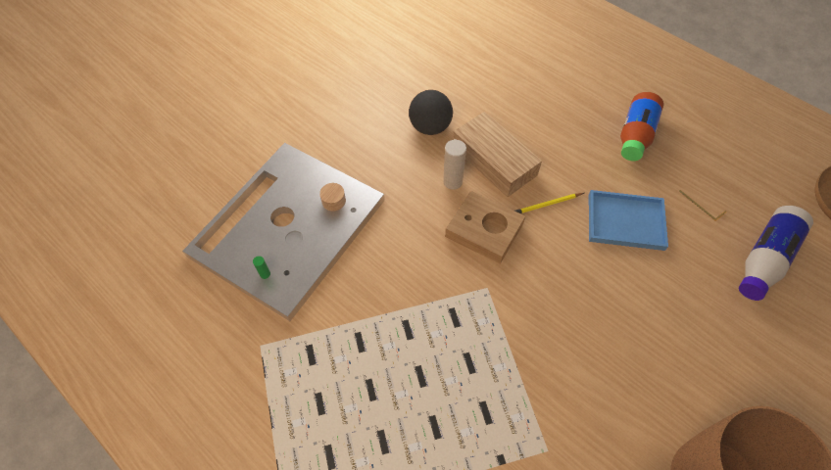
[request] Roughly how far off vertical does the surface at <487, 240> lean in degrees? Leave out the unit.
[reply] 90
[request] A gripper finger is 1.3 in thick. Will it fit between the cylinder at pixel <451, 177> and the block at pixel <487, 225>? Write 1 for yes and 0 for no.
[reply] 0
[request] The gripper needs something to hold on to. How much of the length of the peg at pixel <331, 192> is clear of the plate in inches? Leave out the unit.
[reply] 0.8
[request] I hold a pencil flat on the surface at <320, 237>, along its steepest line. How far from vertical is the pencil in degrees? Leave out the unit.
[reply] 90
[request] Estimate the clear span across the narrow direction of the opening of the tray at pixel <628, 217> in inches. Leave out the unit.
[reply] 2.8
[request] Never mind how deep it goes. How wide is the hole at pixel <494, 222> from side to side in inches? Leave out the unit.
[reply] 1.4
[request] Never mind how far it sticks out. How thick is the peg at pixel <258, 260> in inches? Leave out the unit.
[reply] 0.6
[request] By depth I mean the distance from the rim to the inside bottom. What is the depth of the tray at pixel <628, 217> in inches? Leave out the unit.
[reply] 0.3
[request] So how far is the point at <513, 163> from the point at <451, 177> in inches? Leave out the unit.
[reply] 3.5
